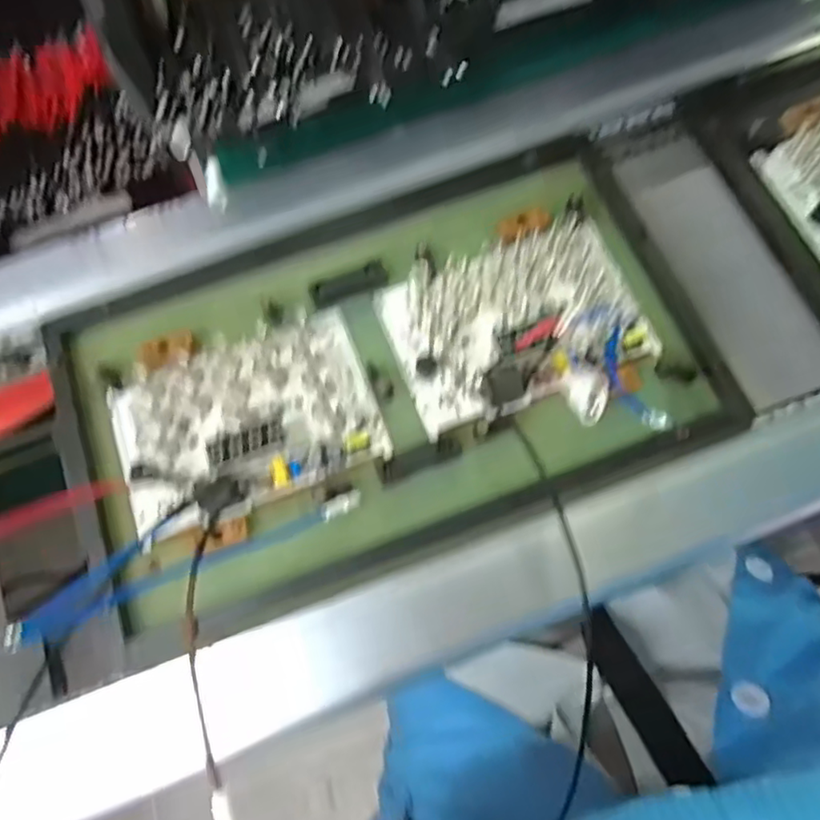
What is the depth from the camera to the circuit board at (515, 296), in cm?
34.9
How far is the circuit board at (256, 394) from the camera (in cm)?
33.7
